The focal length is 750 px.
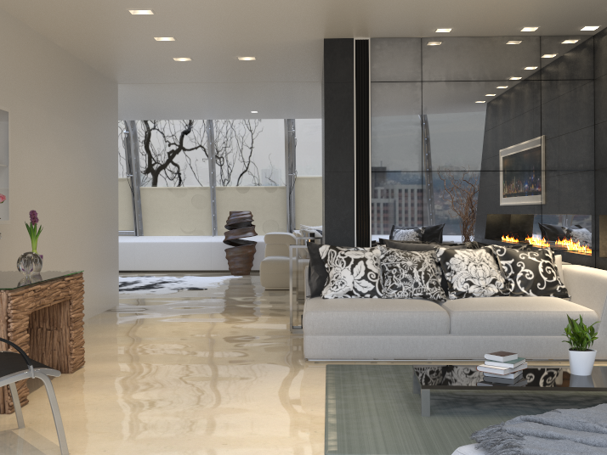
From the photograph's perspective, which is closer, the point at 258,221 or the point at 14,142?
the point at 14,142

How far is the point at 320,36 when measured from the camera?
286 inches

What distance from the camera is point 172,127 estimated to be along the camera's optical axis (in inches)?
585

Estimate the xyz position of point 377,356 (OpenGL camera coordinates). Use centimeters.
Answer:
(58, -102, -599)

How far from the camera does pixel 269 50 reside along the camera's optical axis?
309 inches

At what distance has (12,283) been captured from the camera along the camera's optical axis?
4.81 metres

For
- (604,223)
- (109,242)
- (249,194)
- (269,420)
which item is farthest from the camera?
(249,194)

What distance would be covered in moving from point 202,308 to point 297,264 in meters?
2.39

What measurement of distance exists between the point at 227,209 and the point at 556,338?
10094 millimetres

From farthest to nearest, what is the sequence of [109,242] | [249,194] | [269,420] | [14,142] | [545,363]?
[249,194]
[109,242]
[14,142]
[545,363]
[269,420]

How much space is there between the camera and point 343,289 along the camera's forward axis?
21.3 feet

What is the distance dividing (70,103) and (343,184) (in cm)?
305

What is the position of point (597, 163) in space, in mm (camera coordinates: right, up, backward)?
(2809, 615, -7256)

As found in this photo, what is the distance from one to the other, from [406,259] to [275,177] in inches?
347

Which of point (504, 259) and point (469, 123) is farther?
point (469, 123)

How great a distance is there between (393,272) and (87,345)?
9.25 feet

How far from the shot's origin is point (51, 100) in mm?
7329

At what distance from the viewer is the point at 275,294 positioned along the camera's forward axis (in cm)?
1097

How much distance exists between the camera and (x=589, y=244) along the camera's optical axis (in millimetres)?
7333

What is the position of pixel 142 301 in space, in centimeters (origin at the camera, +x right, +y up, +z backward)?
(-218, -100, -1017)

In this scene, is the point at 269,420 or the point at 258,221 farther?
the point at 258,221

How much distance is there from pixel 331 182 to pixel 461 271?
157 centimetres

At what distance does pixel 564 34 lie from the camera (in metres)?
7.26
